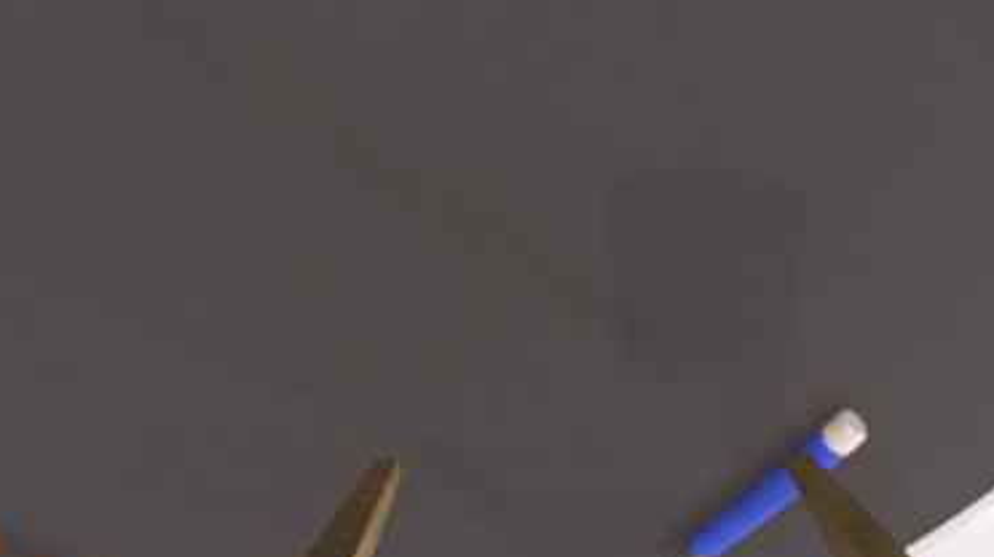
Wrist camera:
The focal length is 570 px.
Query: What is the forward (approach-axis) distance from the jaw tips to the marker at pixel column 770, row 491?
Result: 3.8 centimeters
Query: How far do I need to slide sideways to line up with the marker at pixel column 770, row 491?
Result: 5.7 centimeters to the right
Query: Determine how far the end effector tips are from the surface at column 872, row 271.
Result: 7.4 centimeters
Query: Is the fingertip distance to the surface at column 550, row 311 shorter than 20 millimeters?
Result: no
